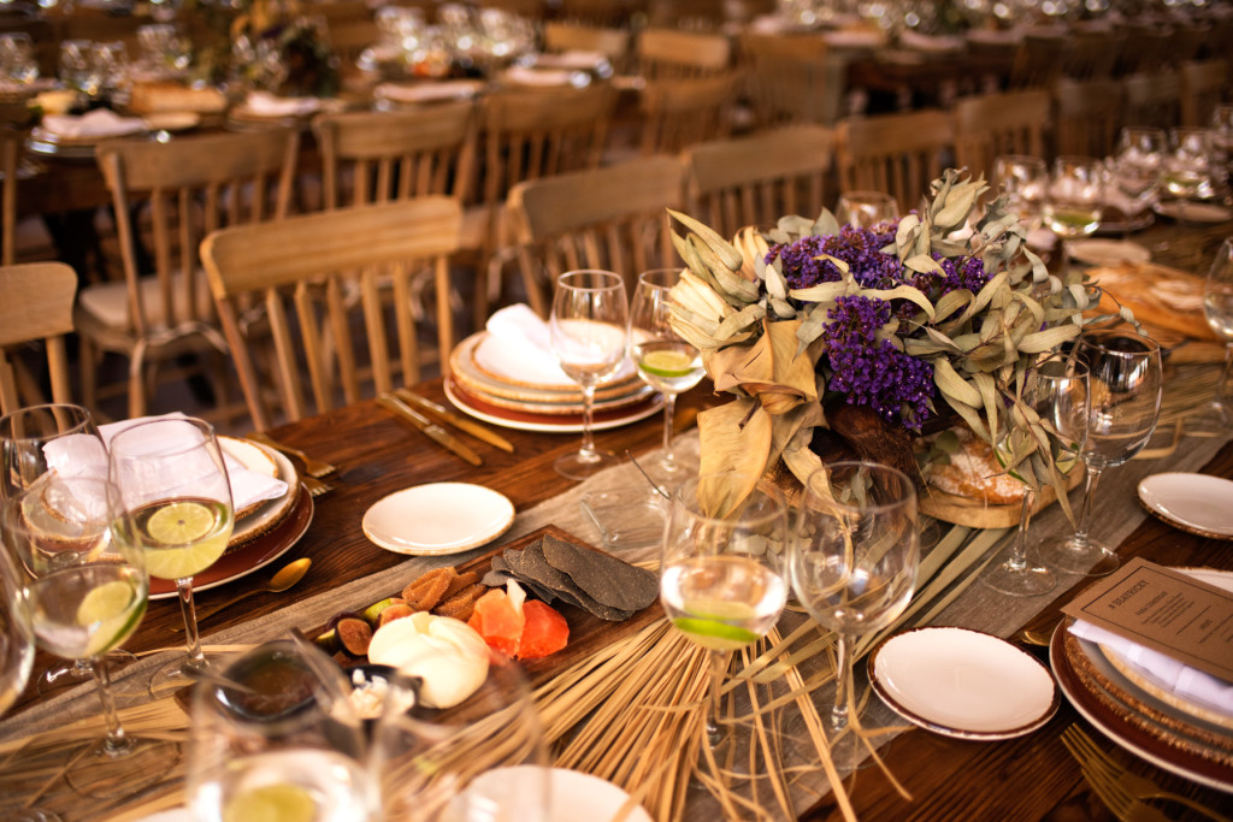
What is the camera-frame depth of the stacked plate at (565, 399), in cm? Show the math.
Edges: (449, 365), (661, 407)
True size parallel to the image plane ~ 30.3 cm
Apparent size = sqrt((661 - 449)**2 + (407 - 365)**2) = 216 px
Focal length ~ 1000 px
Depth = focal length * true size / apparent size = 1000 * 30.3 / 216 = 140.3 cm
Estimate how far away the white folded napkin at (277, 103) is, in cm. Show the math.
Edges: (244, 100), (319, 109)
True size parallel to the image plane ~ 23.7 cm
Apparent size = sqrt((319 - 244)**2 + (109 - 100)**2) = 76 px
Depth = focal length * true size / apparent size = 1000 * 23.7 / 76 = 311.8 cm
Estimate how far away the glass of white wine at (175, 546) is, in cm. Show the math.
Edges: (157, 419), (203, 672)
True size parallel to the image plane ~ 21.8 cm
Apparent size = sqrt((203 - 157)**2 + (672 - 419)**2) = 257 px
Depth = focal length * true size / apparent size = 1000 * 21.8 / 257 = 84.8 cm
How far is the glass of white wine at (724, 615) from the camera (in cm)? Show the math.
Edges: (718, 473), (718, 740)
True size parallel to the image plane ~ 20.2 cm
Apparent size = 740 - 473 = 267 px
Depth = focal length * true size / apparent size = 1000 * 20.2 / 267 = 75.7 cm
